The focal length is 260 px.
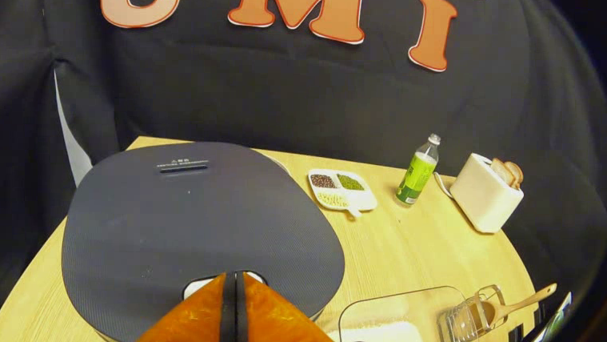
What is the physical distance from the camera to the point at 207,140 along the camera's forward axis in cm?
71.7

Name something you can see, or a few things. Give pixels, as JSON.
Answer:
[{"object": "pale button", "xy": [197, 285]}, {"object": "chopstick holder", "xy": [465, 319]}]

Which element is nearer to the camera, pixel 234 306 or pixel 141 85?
pixel 234 306

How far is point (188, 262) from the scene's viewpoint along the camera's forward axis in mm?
164

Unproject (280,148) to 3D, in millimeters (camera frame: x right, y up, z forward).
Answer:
(-67, 75, 756)

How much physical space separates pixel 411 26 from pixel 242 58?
0.499 m

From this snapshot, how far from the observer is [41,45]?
390mm

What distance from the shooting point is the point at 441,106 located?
0.733m

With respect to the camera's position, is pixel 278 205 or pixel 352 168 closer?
pixel 278 205

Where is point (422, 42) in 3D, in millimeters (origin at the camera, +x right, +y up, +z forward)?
(385, 410, 607)

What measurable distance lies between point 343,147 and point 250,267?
2.120 ft

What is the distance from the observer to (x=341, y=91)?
673 millimetres

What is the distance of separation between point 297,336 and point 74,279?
0.509 feet

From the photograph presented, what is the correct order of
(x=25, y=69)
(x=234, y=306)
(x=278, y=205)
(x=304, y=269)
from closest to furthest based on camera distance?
(x=234, y=306) → (x=304, y=269) → (x=278, y=205) → (x=25, y=69)

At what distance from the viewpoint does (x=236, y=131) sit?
27.87 inches

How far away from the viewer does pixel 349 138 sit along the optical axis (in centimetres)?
76.7

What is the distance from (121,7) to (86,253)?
0.763m

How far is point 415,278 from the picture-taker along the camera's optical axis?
1.405 feet
